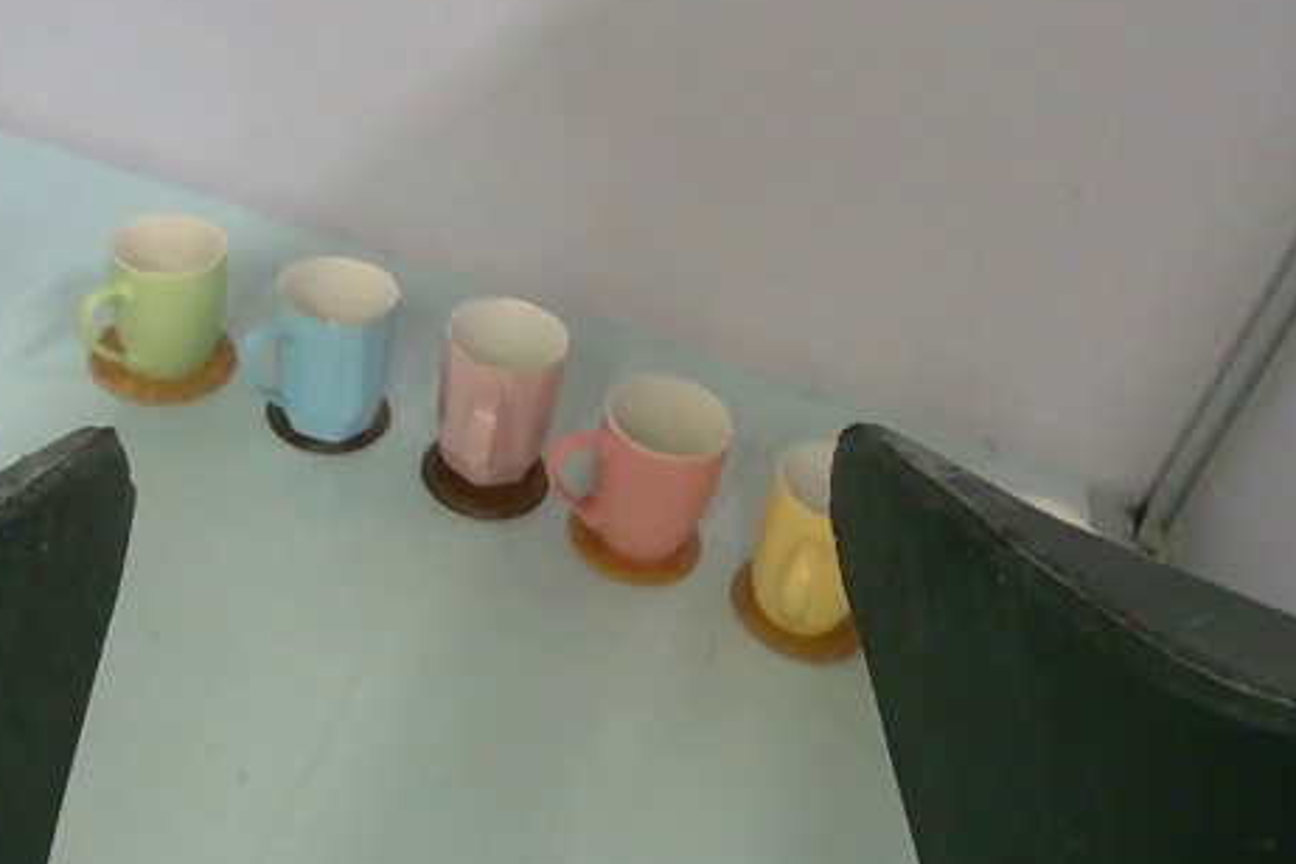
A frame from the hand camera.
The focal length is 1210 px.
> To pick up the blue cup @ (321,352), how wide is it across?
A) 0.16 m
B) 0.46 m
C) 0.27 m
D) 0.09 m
D
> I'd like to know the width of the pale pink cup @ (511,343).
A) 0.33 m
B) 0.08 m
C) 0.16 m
B
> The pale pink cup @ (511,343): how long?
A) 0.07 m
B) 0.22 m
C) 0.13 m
C
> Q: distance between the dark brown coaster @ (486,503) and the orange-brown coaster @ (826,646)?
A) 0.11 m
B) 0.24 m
B
